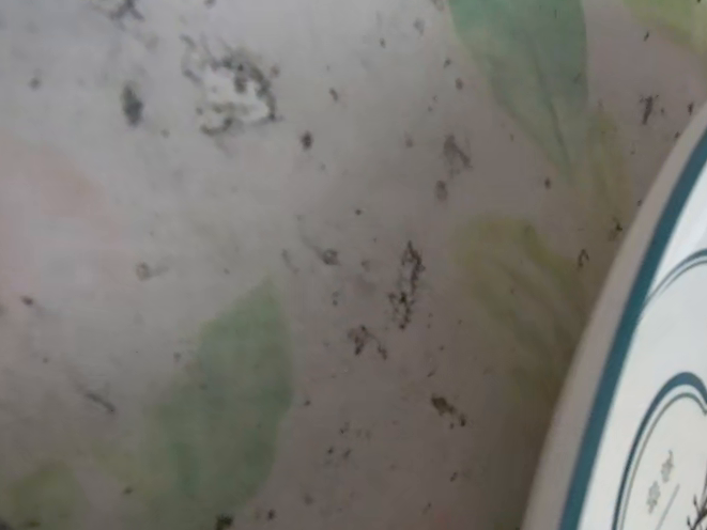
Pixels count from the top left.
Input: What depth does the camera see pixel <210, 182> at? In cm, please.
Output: ~9.7 cm.
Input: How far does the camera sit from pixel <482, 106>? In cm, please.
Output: ~12.1 cm.
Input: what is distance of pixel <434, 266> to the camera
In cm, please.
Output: ~11.8 cm.
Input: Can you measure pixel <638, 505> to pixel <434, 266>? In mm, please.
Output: ~62 mm.
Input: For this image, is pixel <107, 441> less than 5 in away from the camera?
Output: Yep.
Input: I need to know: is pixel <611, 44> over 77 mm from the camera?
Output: Yep.
